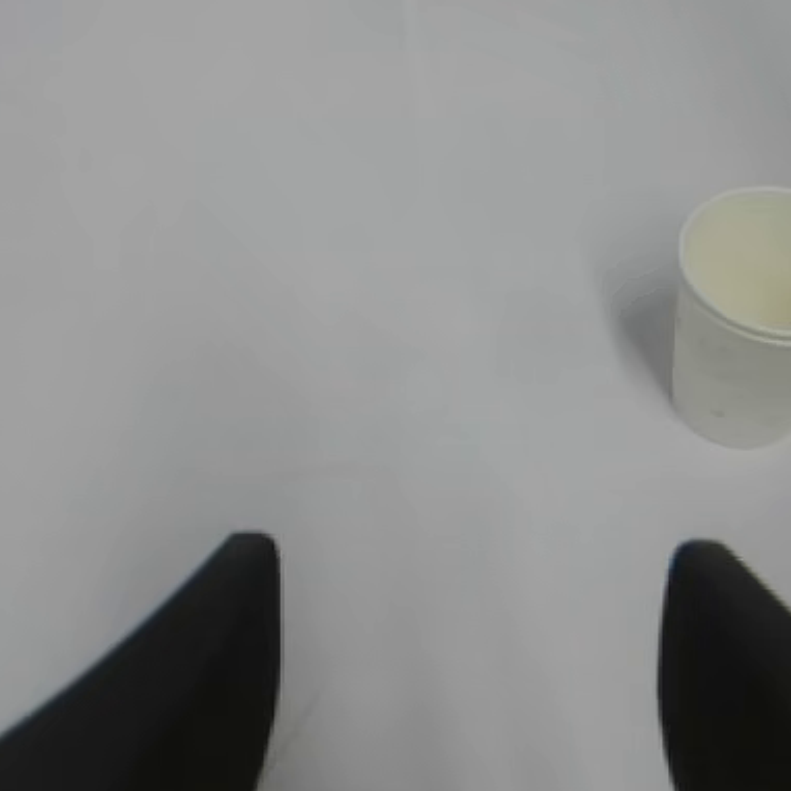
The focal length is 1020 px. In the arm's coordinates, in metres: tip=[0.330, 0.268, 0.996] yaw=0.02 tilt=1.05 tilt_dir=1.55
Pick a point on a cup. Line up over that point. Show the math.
Cup: at (781, 268)
Spot straight below the gripper: below the image
Gap right in the image ~ 0.116 m
Gap up in the image ~ 0.191 m
Image right, in the arm's axes = (cos(yaw), sin(yaw)) = (cos(0.02), sin(0.02)) = (1.000, 0.020)
Image up, in the arm's axes = (-sin(yaw), cos(yaw)) = (-0.020, 1.000)
Move = gap right * image right + gap up * image up = 0.116 * (1.000, 0.020) + 0.191 * (-0.020, 1.000) = (0.112, 0.193) m
Goal = tip + move = (0.330, 0.268) + (0.112, 0.193) = (0.442, 0.461) m
Distance to move = sqrt(0.112**2 + 0.193**2) = 0.223 m
Lined up already (within 0.02 m)? 0.223 >= 0.02, so no
